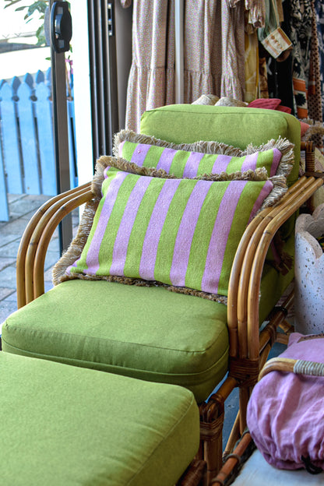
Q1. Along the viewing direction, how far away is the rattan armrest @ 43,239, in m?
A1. Approx. 2.16 m

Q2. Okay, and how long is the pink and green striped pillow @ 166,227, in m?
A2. Approx. 0.57 m

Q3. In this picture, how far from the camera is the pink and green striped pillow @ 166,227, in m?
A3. Approx. 2.13 m

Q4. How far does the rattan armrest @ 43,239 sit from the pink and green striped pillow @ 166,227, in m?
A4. Approx. 0.30 m

